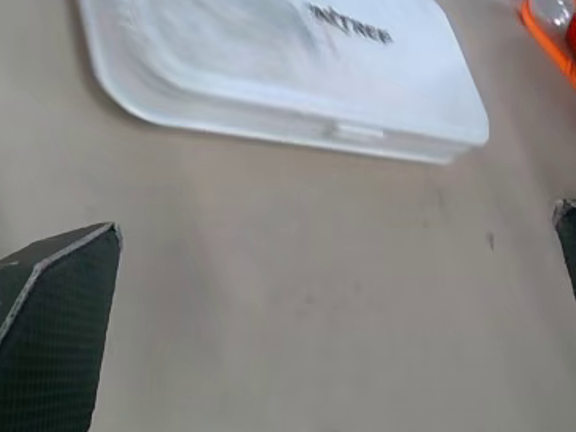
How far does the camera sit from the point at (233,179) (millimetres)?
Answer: 199 millimetres, roughly.
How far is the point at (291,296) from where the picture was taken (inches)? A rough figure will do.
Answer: Maybe 8 inches.
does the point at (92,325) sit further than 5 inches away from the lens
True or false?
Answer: False
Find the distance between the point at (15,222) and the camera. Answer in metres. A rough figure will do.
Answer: I'd estimate 0.14 metres.
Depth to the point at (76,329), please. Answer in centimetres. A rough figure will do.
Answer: Depth: 8 centimetres.
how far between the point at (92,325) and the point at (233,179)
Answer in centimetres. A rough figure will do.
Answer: They're about 11 centimetres apart.
